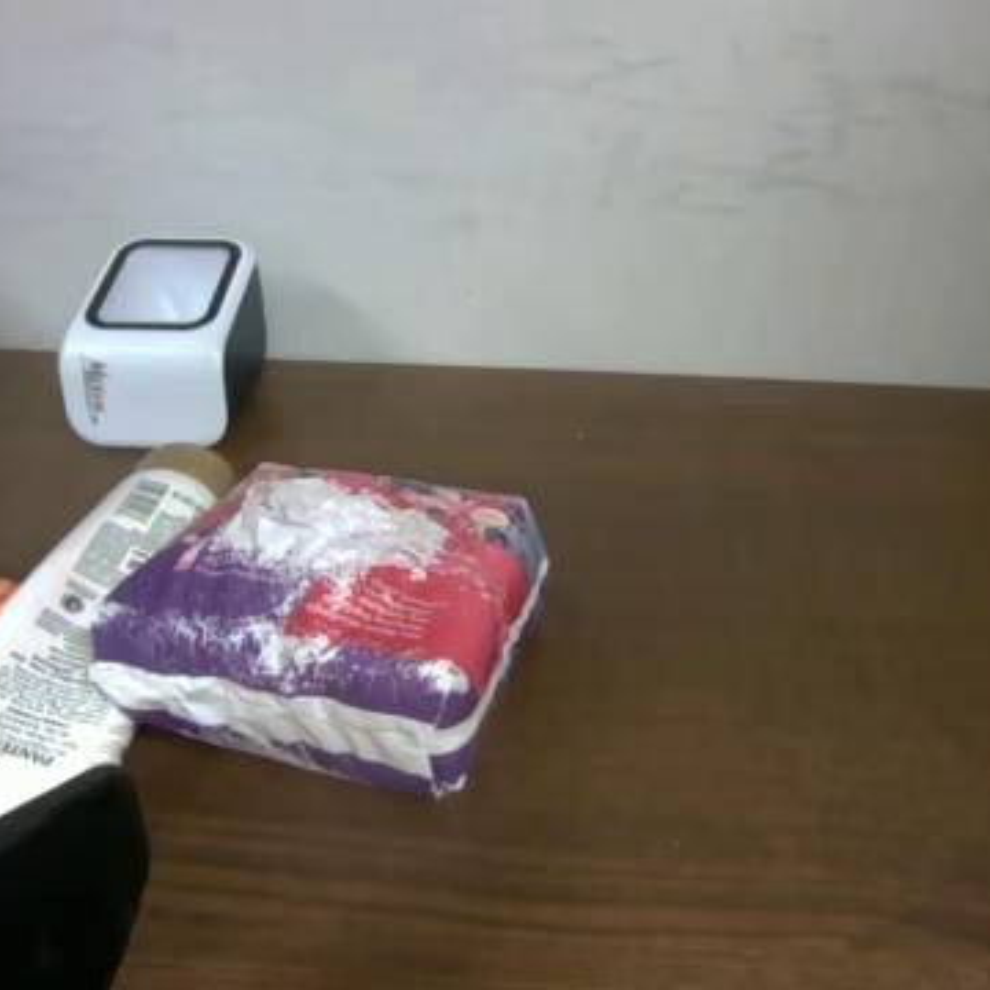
<question>Pushed sideways the long way to the frame's border, which border does the white tube hit, right or left?</question>
<answer>right</answer>
<question>If this image is rotated 90 degrees clockwise, would the white tube end up above or below the gripper?</question>
<answer>above</answer>
